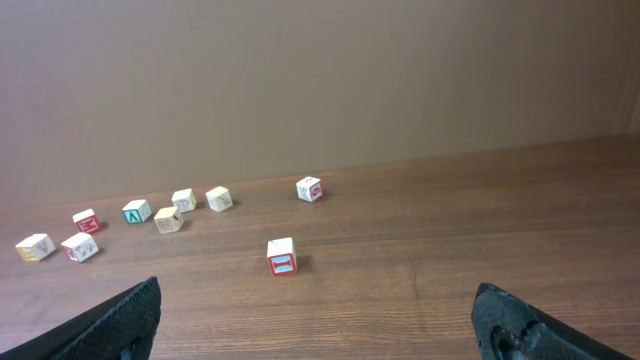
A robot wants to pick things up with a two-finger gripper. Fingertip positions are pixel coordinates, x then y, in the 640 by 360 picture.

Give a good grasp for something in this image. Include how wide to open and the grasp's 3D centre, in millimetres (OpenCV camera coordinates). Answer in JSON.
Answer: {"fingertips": [[263, 263], [306, 258]], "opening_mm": 53, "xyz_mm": [-40, 100, 396]}

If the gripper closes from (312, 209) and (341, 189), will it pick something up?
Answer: No

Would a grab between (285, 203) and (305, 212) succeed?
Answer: No

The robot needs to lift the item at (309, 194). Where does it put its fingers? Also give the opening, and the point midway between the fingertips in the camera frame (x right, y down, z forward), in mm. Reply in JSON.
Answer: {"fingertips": [[295, 203], [324, 184]], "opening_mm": 72, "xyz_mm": [-11, 25, 544]}

